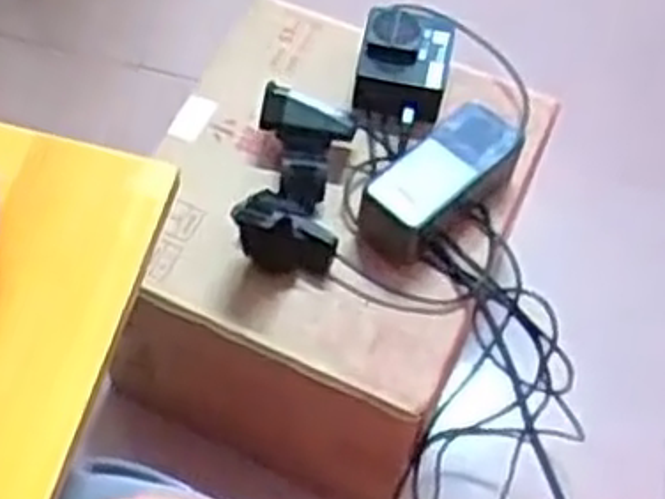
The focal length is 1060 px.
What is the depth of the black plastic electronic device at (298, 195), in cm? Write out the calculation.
Edge pixels: (318, 101), (272, 274)
Actual span ≈ 13.6 cm
Span in pixels = √((318 - 272)² + (274 - 101)²) = 179 px
Distance = focal length × actual span / span in pixels = 1060 × 13.6 / 179 = 80.5 cm
